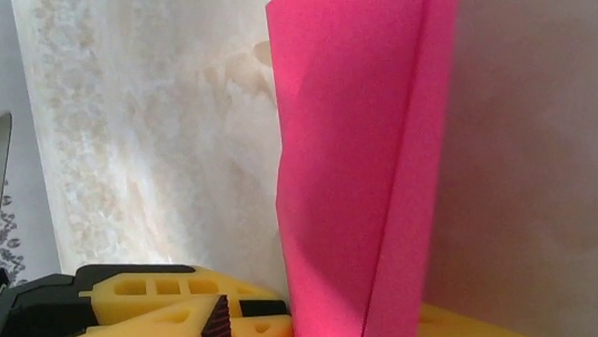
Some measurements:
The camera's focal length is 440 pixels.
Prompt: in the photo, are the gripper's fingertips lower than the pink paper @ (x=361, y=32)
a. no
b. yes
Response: b. yes

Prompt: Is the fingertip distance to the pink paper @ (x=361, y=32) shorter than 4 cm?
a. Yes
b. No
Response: b. No

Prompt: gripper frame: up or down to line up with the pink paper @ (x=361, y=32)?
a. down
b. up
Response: b. up

